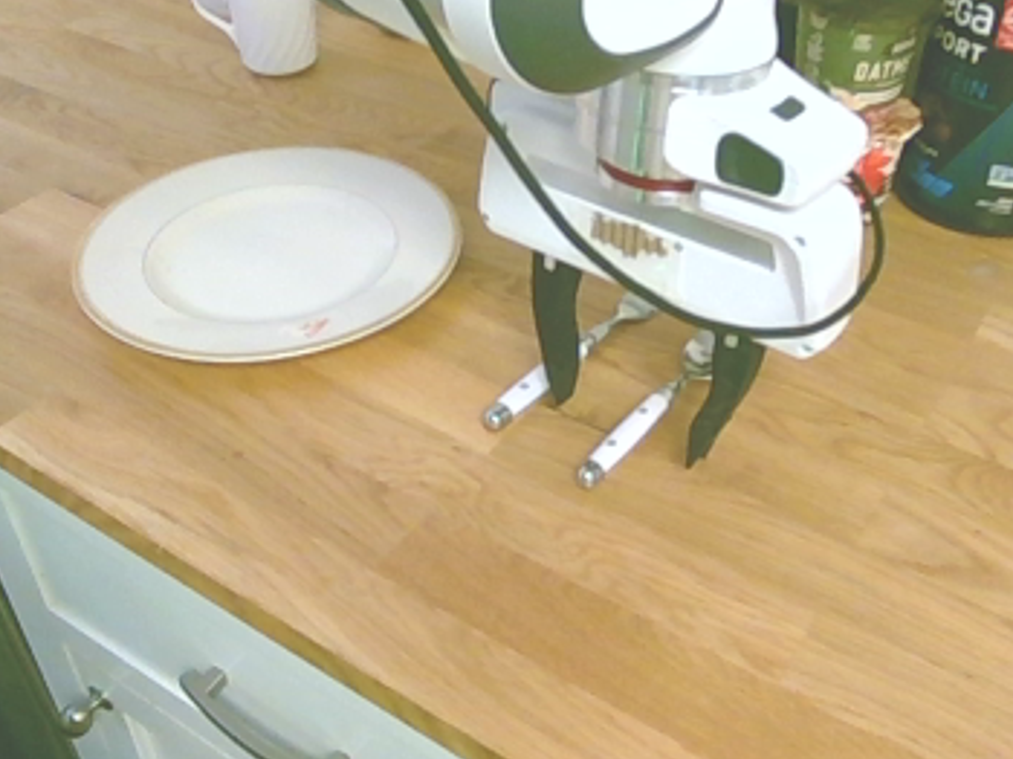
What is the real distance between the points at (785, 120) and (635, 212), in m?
0.091
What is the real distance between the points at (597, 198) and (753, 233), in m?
0.085
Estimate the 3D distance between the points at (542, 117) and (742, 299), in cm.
13.2
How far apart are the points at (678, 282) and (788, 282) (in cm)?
5.8
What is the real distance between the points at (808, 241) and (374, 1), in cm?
20.4
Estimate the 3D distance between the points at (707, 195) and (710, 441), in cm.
14.7
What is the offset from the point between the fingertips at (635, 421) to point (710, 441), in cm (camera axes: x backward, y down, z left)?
4.1, 0.8, -3.5
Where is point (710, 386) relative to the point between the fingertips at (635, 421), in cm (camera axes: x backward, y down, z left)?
6.0, -2.2, -3.1
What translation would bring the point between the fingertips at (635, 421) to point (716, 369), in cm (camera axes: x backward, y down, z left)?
6.7, -3.0, -3.3
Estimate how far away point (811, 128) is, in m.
0.480
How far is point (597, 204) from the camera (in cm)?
55.0
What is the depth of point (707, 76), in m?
0.469
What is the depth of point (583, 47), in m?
0.390
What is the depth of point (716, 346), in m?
0.551
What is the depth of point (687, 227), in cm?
52.5
